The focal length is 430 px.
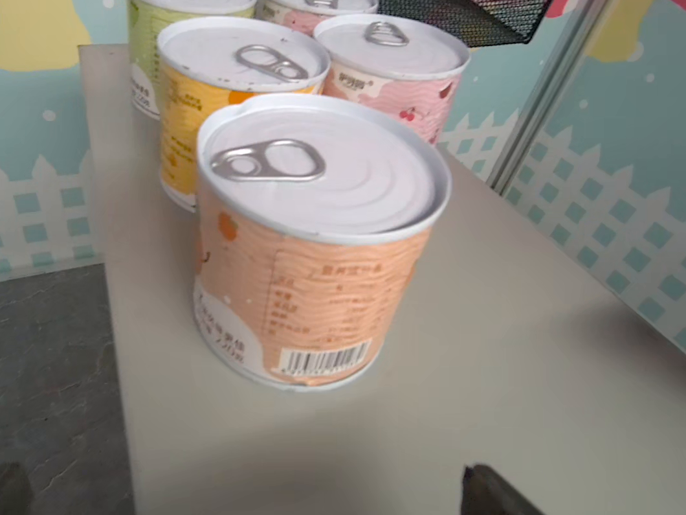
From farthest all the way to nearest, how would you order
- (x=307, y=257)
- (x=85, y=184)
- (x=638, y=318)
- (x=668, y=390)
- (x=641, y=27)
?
(x=641, y=27)
(x=85, y=184)
(x=638, y=318)
(x=668, y=390)
(x=307, y=257)

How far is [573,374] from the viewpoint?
7.26 inches

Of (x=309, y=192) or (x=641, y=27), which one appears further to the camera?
(x=641, y=27)

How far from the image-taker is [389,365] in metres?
0.163

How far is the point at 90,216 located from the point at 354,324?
0.591 meters

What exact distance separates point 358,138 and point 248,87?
4.7cm

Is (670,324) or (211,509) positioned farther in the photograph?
(670,324)

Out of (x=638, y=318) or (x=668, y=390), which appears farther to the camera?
(x=638, y=318)

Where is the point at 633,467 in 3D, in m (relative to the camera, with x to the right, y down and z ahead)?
(0.087, 0.061, 0.163)

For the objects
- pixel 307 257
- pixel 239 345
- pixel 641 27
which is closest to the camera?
pixel 307 257

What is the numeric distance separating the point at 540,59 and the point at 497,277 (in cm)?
78.7

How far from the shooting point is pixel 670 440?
17.4 cm

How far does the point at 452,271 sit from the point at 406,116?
6.9 cm

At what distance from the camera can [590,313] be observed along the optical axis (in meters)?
0.211

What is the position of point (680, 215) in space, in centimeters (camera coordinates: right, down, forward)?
(49.2, -6.2, 79.6)

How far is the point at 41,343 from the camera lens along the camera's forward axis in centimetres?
48.0

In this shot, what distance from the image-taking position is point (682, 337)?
827 mm

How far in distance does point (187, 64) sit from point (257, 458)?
0.136 metres

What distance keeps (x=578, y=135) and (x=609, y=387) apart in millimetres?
816

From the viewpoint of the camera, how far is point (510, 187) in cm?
102.9

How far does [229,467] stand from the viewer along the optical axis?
122 mm

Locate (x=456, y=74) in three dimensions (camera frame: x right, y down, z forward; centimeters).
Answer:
(4.7, -7.6, 20.6)

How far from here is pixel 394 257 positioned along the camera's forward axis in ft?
0.384
